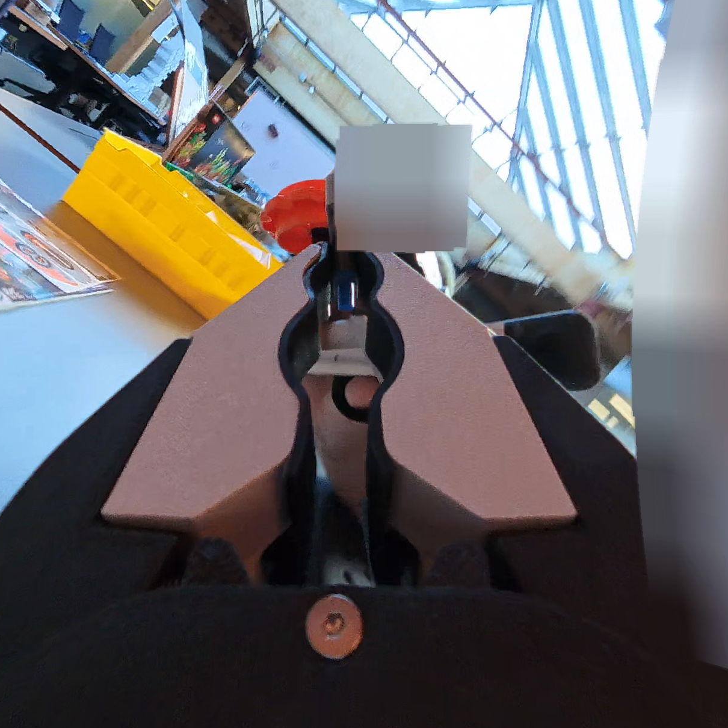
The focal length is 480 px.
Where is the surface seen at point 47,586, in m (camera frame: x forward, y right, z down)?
(0.061, -0.038, 0.025)

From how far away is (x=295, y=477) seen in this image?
7.4 centimetres

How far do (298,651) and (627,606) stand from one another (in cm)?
3.7

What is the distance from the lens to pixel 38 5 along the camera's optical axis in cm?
230.9

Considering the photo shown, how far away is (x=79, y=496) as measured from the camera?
69mm

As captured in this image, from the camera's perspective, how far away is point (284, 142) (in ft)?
12.372

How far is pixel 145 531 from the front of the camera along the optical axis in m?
0.067

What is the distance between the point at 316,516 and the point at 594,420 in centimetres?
31.4

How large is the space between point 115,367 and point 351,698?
0.363 metres

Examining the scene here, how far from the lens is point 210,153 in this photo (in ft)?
3.947

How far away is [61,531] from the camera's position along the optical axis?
66mm

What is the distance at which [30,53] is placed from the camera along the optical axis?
12.401 ft

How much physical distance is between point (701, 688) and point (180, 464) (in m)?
0.066

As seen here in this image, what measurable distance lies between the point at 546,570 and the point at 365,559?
0.331 m

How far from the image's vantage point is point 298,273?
0.114m

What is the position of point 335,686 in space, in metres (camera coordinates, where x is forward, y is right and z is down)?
(0.052, -0.003, 0.030)

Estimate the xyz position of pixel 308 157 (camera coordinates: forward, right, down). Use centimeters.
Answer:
(382.6, -46.9, -175.4)
